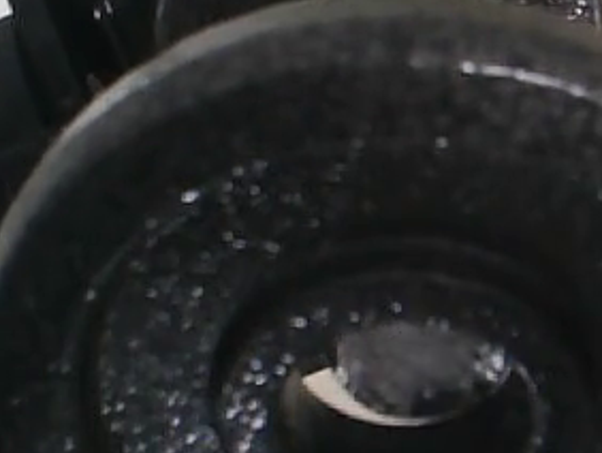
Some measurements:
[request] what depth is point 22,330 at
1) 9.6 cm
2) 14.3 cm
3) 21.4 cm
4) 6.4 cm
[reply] 1)
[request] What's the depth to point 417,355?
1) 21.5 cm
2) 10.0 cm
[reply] 2)
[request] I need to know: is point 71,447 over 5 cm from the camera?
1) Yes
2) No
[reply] 1)
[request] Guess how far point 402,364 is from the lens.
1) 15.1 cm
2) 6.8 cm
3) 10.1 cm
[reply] 3)
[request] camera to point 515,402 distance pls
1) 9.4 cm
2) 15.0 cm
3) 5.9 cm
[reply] 1)
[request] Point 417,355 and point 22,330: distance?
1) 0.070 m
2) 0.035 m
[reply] 2)
